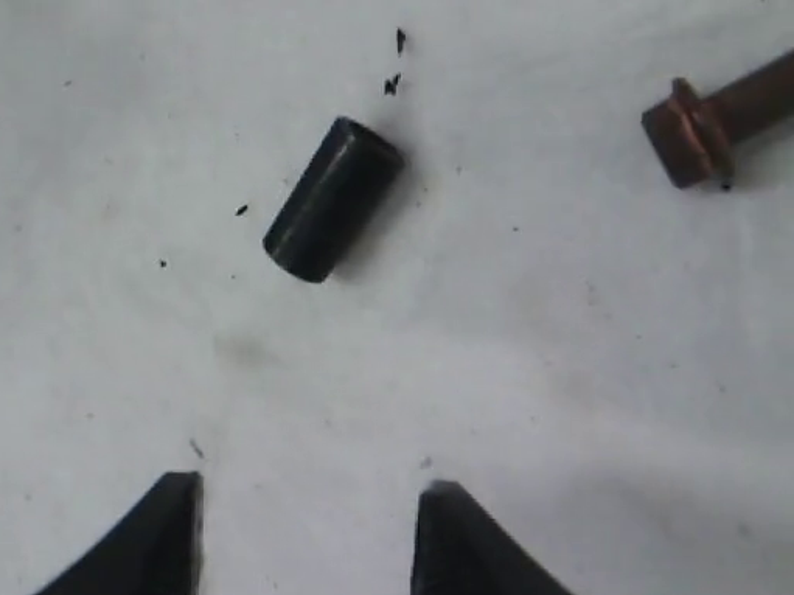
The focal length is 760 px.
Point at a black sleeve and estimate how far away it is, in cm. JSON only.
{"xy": [331, 201], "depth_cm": 18.2}
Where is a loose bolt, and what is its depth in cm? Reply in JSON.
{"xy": [718, 114], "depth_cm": 14.5}
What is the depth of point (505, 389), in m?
0.175
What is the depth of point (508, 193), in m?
0.175
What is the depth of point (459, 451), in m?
0.181
